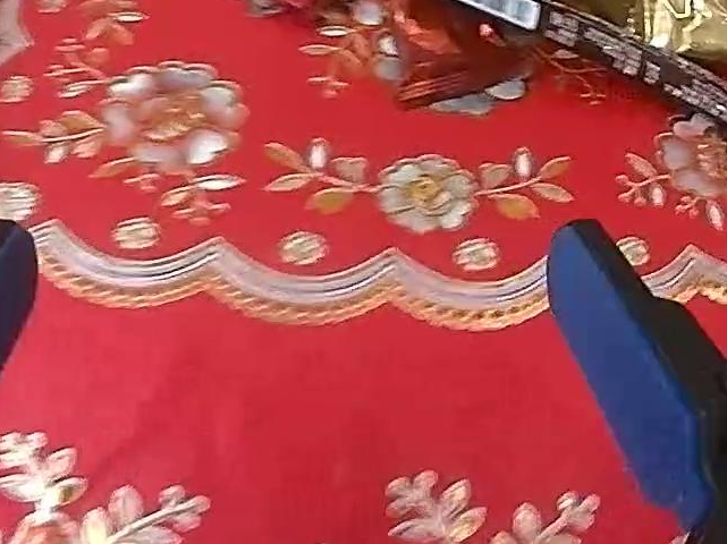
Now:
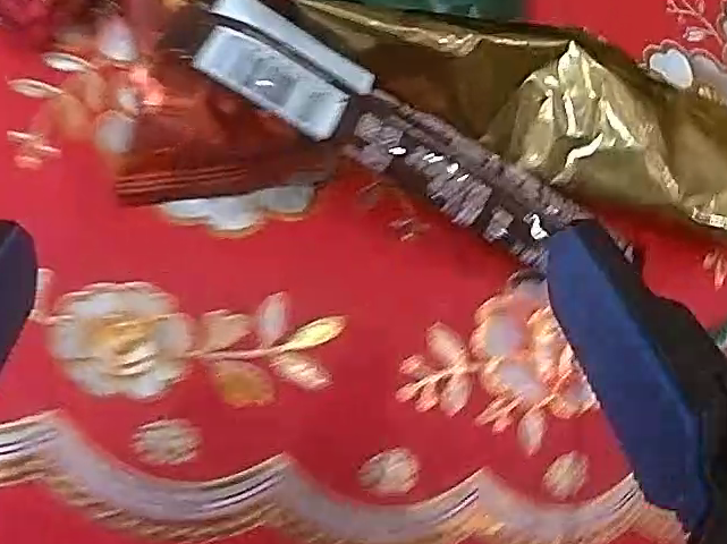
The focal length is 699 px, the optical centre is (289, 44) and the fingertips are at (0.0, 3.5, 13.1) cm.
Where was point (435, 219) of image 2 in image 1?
[608, 86]
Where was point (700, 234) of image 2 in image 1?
out of view
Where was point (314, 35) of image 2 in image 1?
out of view
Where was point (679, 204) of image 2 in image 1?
out of view
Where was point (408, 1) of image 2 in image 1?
out of view
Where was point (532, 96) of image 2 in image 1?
out of view
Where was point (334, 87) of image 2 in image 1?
out of view
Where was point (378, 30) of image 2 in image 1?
out of view
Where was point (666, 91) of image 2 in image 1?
out of view
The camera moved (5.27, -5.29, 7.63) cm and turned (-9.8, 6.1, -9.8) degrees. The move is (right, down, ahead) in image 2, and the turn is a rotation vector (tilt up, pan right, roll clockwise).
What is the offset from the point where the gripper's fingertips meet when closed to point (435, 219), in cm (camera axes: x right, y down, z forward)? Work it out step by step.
In image 1: (608, 86)
Lens distortion: large, but it has little effect on this depth
Without the rotation = (608, 86) rotated by (9.8, -6.1, 9.8) degrees = (520, 13)
Shift in y = 13 - 219 = -206 px
Pixels from centre = 13 - 44 = -31 px
Depth = (focal length · move down - pixels from centre · move ahead) / shift = (699 · (-5.29) - (-31) · 7.63) / (-206) = (-3697.71 - (-236.53)) / (-206) = -3461.18 / (-206) = 16.8 cm
Right of the camera ≈ 3.7 cm
Down from the camera ≈ 4.4 cm
From the fingertips = (right, down, depth) - fingertips = (3.7, 4.4, 16.8) - (0.0, 3.5, 13.1) = (3.7, 0.9, 3.7) cm
Between the fingers? no
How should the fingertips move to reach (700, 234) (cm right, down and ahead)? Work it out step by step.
In image 1: out of view, so can't triangulate
Depth ≈ 17.0 cm
Right of the camera ≈ 11.8 cm
Down from the camera ≈ 5.5 cm
From the fingertips = (right, down, depth) - fingertips = (11.8, 5.5, 17.0) - (0.0, 3.5, 13.1) = (11.8, 2.0, 3.9) cm
Between the fingers? no
